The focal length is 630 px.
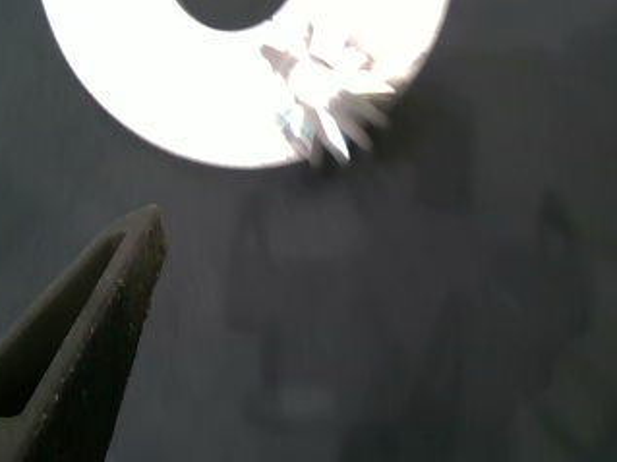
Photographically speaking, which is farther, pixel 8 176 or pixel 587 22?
pixel 8 176

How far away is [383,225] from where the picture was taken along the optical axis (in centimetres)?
21.8

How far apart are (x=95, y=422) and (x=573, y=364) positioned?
0.580 ft

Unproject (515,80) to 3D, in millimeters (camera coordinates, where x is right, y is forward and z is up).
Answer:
(68, 202, 49)

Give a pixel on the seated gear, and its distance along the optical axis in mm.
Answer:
[333,89], 188 mm

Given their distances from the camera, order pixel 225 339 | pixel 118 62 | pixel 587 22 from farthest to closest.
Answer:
pixel 225 339, pixel 118 62, pixel 587 22

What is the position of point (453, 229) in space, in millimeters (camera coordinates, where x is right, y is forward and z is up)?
(50, 214, 1)

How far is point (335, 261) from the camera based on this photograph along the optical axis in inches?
8.81

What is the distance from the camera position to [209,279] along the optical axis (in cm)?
23.3

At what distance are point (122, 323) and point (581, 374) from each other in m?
0.173

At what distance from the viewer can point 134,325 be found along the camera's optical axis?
0.369ft

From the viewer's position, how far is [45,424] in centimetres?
7.8

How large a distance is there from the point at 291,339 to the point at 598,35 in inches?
5.77

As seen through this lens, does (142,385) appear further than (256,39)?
Yes

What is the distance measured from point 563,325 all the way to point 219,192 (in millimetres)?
130

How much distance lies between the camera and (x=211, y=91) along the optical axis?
21.3 cm

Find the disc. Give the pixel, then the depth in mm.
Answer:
(159, 99), 216 mm

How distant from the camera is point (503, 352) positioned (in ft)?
0.721

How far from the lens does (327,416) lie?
9.28 inches
